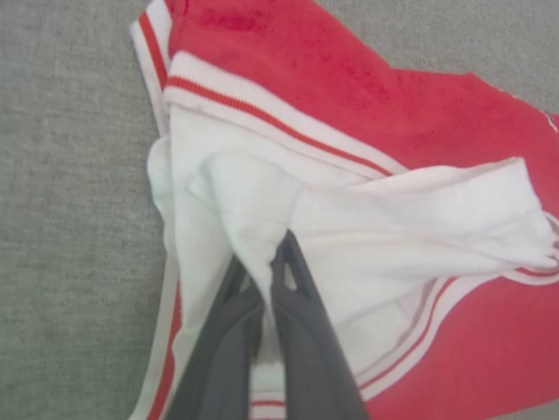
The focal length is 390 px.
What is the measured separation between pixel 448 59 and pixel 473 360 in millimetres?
153

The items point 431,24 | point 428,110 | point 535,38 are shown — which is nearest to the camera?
point 428,110

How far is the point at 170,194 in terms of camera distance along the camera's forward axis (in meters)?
0.129

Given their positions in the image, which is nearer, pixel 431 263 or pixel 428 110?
pixel 431 263

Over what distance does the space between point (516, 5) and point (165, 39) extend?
228mm

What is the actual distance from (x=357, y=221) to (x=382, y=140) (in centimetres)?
4.3

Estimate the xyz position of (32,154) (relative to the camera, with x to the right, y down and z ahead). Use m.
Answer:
(-0.078, -0.018, 0.123)

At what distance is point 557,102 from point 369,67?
0.487 ft

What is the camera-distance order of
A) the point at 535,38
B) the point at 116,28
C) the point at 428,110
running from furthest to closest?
the point at 535,38 → the point at 428,110 → the point at 116,28

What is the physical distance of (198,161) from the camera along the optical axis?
0.130 meters

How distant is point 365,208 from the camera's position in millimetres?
150

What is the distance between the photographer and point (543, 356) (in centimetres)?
20.3

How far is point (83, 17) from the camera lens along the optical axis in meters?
0.137

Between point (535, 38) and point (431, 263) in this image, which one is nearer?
point (431, 263)

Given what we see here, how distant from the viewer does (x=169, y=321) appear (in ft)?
0.426

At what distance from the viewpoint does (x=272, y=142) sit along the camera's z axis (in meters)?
0.147

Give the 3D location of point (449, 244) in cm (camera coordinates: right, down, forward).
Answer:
(7.0, 1.4, 16.0)

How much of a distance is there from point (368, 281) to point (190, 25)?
4.48 inches

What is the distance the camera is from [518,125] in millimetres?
207

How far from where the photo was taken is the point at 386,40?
0.189 m

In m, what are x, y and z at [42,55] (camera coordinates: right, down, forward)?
(-0.079, -0.051, 0.129)

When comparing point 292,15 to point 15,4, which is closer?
point 15,4

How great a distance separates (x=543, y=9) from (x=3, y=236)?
1.076ft
